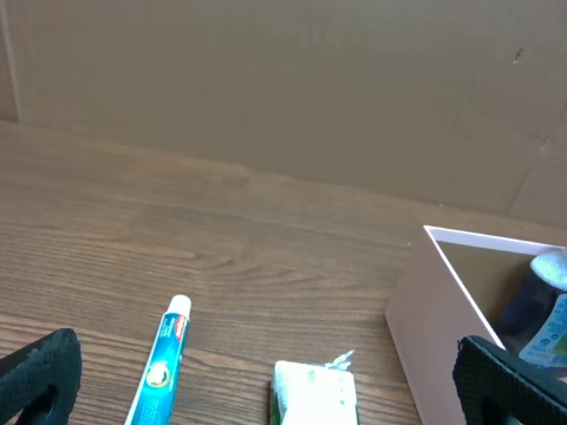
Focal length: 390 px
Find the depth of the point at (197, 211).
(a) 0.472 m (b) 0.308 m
(a) 0.472 m
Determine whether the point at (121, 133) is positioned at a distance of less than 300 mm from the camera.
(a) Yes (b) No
(b) No
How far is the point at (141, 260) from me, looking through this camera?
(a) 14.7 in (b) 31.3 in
(a) 14.7 in
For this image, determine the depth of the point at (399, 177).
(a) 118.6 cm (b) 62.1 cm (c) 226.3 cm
(b) 62.1 cm
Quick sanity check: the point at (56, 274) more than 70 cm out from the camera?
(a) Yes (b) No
(b) No
